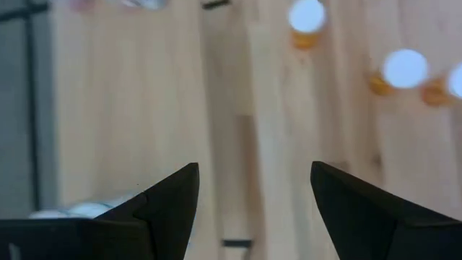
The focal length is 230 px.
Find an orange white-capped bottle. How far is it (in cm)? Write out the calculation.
Pixel: (307, 11)
Edges: (290, 24), (323, 24)
Size in the image = 323 − 290 = 33 px
True size ≈ 4.2 cm
Depth = focal length × true size / size in the image = 230 × 4.2 / 33 = 29.3 cm
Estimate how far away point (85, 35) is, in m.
0.28
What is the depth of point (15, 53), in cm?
146.1
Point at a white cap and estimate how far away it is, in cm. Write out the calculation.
Pixel: (405, 68)
Edges: (405, 49), (405, 88)
Size in the image = 88 − 49 = 39 px
True size ≈ 4.7 cm
Depth = focal length × true size / size in the image = 230 × 4.7 / 39 = 27.7 cm
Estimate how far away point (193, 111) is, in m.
0.24
